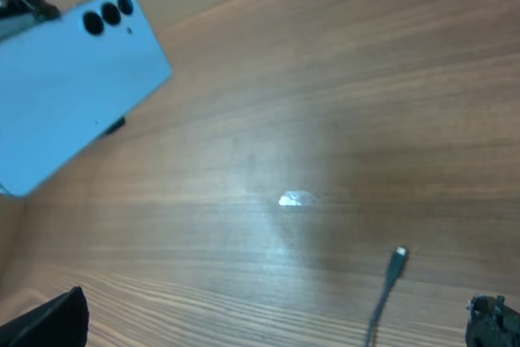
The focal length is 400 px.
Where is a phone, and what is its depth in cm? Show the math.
Location: (26, 100)
Edge pixels: (17, 34), (76, 152)
Size in pixels = √((76 − 17)² + (152 − 34)²) = 132 px
Actual size ≈ 7.0 cm
Depth = focal length × actual size ÷ size in pixels = 400 × 7.0 ÷ 132 = 21.2 cm
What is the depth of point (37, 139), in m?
0.218
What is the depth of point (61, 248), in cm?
76.6
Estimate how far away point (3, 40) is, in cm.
20.7
